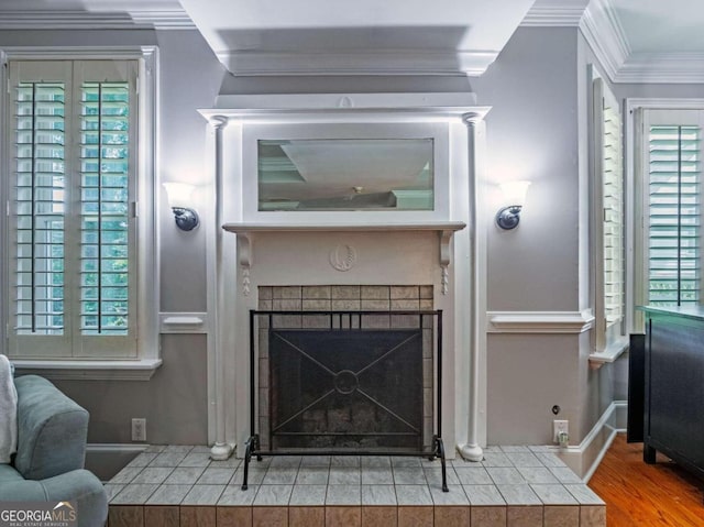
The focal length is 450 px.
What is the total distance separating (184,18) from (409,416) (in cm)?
249

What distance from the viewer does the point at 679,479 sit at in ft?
8.56

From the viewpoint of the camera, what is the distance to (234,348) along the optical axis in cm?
247

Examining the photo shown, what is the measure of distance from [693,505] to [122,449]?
3097 millimetres

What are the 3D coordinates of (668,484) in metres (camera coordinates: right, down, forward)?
(1.80, 1.26, 2.55)

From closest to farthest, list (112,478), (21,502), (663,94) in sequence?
(21,502) → (112,478) → (663,94)

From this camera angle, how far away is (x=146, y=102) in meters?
2.50

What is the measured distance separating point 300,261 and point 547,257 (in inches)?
54.1

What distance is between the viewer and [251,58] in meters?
2.40

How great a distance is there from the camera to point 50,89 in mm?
2506

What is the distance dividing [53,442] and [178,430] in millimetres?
793

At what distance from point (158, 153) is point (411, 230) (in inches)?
58.2

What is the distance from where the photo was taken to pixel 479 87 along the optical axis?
252cm

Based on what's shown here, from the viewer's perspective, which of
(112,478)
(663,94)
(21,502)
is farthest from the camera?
(663,94)

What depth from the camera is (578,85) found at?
98.8 inches

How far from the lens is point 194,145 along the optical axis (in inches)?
99.3

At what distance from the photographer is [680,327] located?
251cm

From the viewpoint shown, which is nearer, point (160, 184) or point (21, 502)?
point (21, 502)

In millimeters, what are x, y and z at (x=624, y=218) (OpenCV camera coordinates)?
(1933, -320, 3180)

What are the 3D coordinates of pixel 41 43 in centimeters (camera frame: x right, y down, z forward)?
(-176, -125, 254)

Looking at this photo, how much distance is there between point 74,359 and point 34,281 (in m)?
0.49

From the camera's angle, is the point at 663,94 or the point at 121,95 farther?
the point at 663,94

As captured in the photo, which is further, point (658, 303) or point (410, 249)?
point (658, 303)
